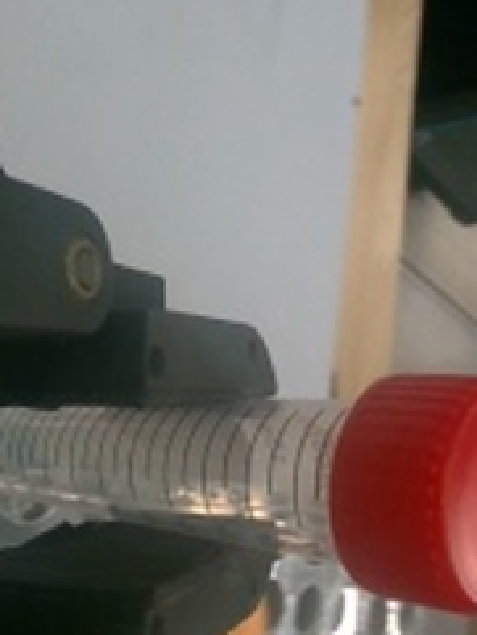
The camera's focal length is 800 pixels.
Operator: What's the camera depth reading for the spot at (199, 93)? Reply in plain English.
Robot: Along the camera's viewing axis, the spot at (199, 93) is 337 mm out.
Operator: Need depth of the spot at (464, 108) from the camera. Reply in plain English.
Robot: The distance from the camera to the spot at (464, 108) is 1600 mm.
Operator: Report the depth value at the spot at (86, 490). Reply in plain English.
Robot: In camera coordinates, the spot at (86, 490) has a depth of 93 mm.
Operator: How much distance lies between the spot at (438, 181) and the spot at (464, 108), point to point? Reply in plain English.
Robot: The distance separating the spot at (438, 181) and the spot at (464, 108) is roughly 380 mm.
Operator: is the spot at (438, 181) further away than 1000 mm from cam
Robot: yes
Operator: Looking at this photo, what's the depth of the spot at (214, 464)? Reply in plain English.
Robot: In camera coordinates, the spot at (214, 464) has a depth of 80 mm.
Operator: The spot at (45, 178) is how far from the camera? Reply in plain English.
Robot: The scene depth at the spot at (45, 178) is 268 mm.
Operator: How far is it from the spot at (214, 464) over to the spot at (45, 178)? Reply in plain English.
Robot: The distance of the spot at (214, 464) from the spot at (45, 178) is about 208 mm.
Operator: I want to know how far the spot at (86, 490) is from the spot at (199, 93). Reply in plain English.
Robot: The direct distance between the spot at (86, 490) and the spot at (199, 93) works out to 268 mm.
